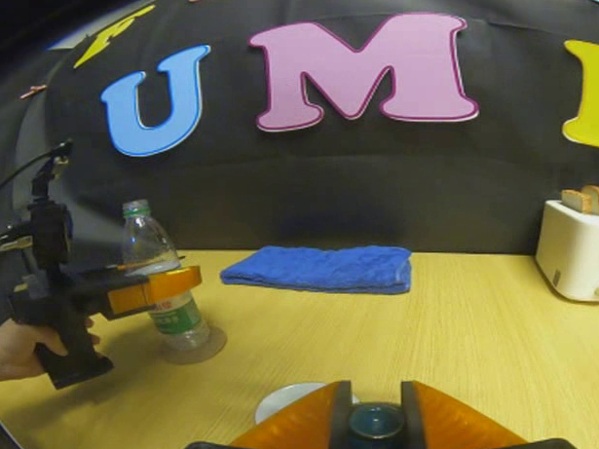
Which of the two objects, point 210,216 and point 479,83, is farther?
point 210,216

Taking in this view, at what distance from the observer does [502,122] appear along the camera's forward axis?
0.419 meters

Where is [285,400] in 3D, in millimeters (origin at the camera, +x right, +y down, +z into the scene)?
(-18, 153, 209)

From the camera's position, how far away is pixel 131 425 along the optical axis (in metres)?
0.230

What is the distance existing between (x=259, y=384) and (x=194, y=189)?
20.42 inches

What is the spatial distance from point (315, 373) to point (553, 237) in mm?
459

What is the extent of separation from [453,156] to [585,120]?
0.883 feet

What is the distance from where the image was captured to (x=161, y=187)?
0.709 m

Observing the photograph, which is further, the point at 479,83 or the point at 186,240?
the point at 186,240

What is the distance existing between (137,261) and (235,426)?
0.213 metres

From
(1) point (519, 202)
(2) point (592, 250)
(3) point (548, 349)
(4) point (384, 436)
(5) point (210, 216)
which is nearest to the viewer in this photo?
(4) point (384, 436)

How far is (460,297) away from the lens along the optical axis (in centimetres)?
40.6

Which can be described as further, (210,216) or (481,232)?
(210,216)

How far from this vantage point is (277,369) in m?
0.310

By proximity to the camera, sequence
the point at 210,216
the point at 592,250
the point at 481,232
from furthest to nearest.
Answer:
the point at 210,216, the point at 481,232, the point at 592,250

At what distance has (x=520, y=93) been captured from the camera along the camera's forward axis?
0.381 metres

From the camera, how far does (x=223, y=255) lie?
2.401ft

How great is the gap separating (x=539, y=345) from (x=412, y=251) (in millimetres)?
364

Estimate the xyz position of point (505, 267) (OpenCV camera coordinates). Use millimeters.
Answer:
(382, 81, 484)

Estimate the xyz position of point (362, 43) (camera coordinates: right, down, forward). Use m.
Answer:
(0.078, -0.345, 0.431)

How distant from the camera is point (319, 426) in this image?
3.49 inches

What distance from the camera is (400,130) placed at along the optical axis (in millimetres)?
491

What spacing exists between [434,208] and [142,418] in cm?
58.6
